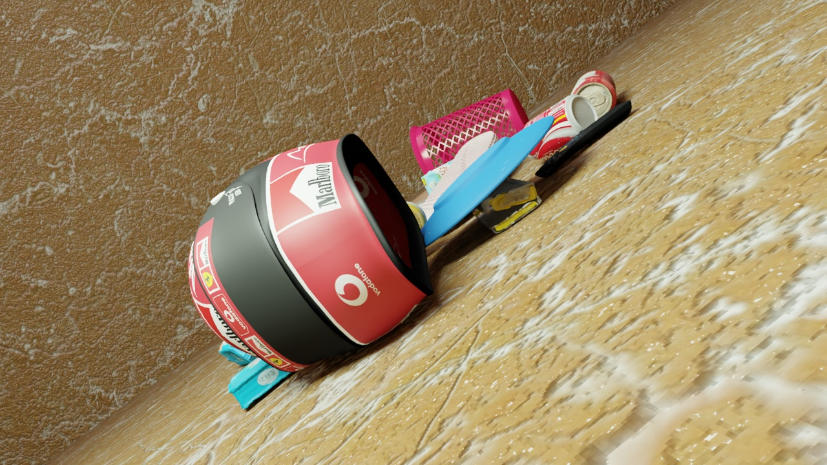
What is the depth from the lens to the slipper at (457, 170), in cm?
94.0
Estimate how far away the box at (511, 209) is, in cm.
71.6
